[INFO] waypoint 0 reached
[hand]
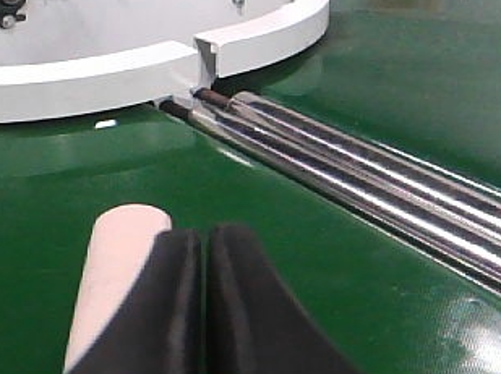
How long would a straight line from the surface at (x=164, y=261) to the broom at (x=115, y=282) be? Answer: ~23 centimetres
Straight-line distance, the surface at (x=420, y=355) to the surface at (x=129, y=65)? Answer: ~34 centimetres
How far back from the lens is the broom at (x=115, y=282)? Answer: ~34 centimetres
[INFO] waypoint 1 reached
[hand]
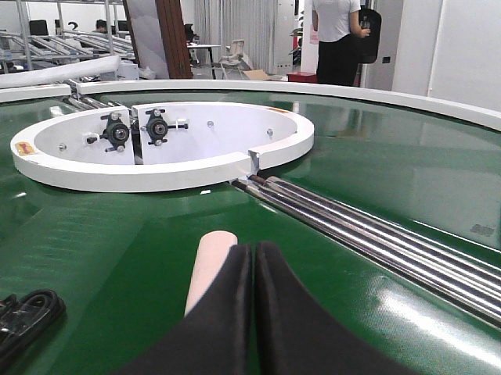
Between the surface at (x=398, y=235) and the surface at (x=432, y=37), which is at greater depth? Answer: The surface at (x=432, y=37)
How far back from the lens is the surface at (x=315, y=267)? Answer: ~43 centimetres
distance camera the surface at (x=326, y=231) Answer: ~51 centimetres
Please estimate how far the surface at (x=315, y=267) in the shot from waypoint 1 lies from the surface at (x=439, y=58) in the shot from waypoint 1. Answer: ~324 centimetres
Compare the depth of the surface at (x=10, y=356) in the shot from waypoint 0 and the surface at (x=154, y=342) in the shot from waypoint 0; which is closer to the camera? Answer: The surface at (x=154, y=342) in the shot from waypoint 0
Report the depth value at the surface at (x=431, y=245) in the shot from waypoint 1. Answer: ~48 centimetres
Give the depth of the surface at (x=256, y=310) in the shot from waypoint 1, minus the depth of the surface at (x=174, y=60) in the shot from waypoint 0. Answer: -55 centimetres
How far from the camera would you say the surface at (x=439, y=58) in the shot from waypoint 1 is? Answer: ~315 centimetres
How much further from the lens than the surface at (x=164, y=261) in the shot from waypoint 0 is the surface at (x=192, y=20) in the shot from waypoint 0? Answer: ~97 centimetres
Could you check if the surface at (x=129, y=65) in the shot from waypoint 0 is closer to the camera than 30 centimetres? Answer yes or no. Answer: No
